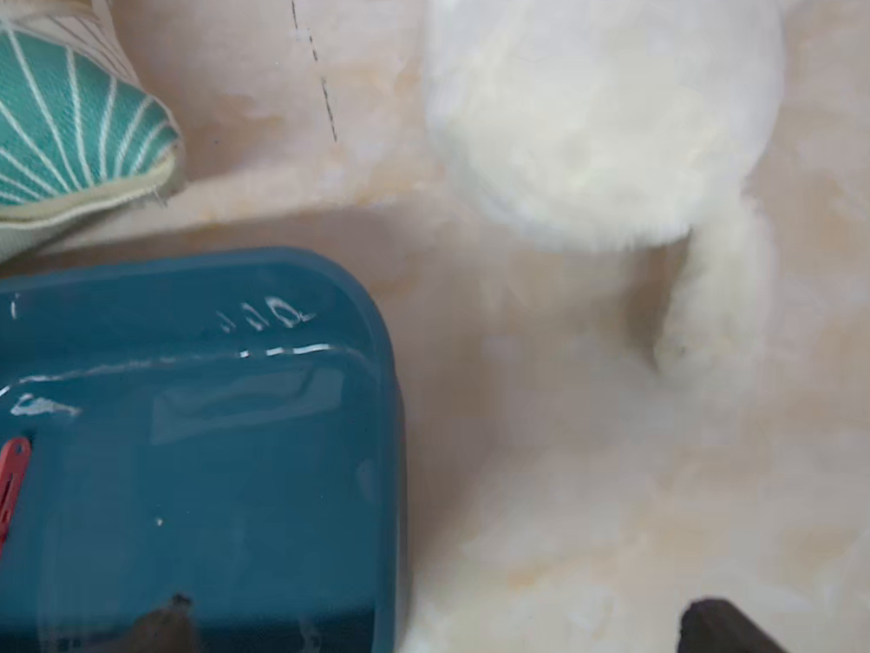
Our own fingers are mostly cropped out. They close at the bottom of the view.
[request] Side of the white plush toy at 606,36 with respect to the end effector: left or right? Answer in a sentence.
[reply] To line up with the white plush toy at 606,36, the gripper must shift right.
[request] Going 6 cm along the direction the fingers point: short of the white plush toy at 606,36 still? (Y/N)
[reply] Y
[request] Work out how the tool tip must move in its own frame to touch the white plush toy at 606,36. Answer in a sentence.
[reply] In the end effector's frame, the offset from the fingertips to the white plush toy at 606,36 is 5.1 cm right, 8.1 cm up and 12.8 cm forward.
